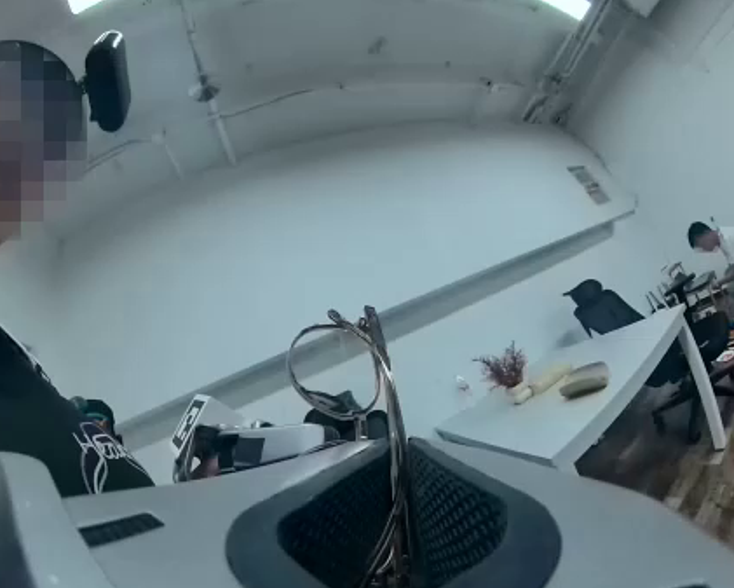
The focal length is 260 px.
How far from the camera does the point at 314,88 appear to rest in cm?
165.1

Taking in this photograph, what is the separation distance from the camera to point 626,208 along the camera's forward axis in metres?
2.026

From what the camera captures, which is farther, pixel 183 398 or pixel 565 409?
pixel 183 398

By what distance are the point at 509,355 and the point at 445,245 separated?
2.951 feet

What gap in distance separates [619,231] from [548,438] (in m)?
2.856

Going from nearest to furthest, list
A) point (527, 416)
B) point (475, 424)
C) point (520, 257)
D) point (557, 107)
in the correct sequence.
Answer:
point (527, 416), point (475, 424), point (520, 257), point (557, 107)

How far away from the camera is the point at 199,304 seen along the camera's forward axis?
1.462 m

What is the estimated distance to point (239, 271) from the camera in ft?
5.098

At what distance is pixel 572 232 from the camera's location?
71.28 inches

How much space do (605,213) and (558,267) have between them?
0.983 meters

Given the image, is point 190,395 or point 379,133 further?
point 379,133

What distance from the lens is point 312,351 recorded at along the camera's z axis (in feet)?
4.934

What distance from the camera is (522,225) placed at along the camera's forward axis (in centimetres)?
179.8

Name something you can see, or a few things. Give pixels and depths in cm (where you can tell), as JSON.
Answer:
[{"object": "glasses", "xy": [351, 372]}, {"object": "case", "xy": [586, 379], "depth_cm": 61.7}]

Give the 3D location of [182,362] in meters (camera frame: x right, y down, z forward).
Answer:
(-1.051, 0.363, 1.328)

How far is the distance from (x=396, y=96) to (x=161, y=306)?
90.63 inches

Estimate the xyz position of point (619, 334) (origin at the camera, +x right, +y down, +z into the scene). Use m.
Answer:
(1.214, 0.176, 0.926)

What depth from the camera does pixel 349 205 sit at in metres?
1.777
